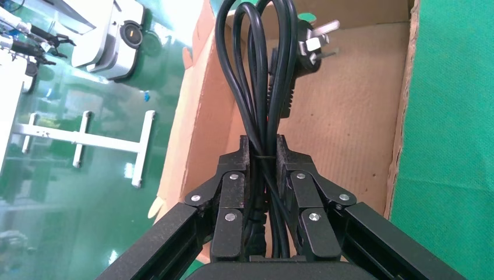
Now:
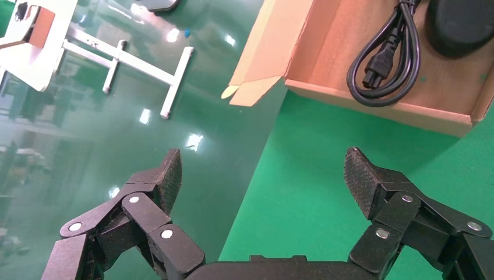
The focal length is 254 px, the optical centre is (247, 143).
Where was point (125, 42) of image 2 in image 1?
[90, 113]
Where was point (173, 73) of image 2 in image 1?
[138, 140]
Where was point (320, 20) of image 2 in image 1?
[208, 155]
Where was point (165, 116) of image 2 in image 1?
[137, 185]
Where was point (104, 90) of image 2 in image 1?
[75, 165]
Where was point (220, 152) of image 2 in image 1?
hidden
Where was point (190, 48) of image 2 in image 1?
[152, 111]
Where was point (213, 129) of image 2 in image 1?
hidden
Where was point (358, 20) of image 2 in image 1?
hidden
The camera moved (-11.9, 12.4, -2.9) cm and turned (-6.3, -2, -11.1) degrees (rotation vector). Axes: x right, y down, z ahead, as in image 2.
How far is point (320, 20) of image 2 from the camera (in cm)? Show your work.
Match in image 1: (208, 155)
Lens distortion: small
With the camera's turn undone = (208, 155) rotated by (6.3, 2, 11.1) degrees = (218, 120)
Parallax in x = 218 − 320 = -102 px
Pixels from centre = 218 − 247 = -29 px
Depth = (focal length × move right − pixels from centre × move ahead) ÷ parallax = (254 × (-11.9) − (-29) × (-2.9)) ÷ (-102) = (-3022.6 − 84.1) ÷ (-102) = -3106.7 ÷ (-102) = 30.5 cm
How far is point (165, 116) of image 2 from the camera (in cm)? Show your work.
Match in image 1: (137, 185)
Lens distortion: small
With the camera's turn undone = (137, 185) rotated by (6.3, 2, 11.1) degrees = (145, 136)
Parallax in x = 145 − 165 = -20 px
Pixels from centre = 145 − 247 = -102 px
Depth = (focal length × move right − pixels from centre × move ahead) ÷ parallax = (254 × (-11.9) − (-102) × (-2.9)) ÷ (-20) = (-3022.6 − 295.8) ÷ (-20) = -3318.4 ÷ (-20) = 165.9 cm
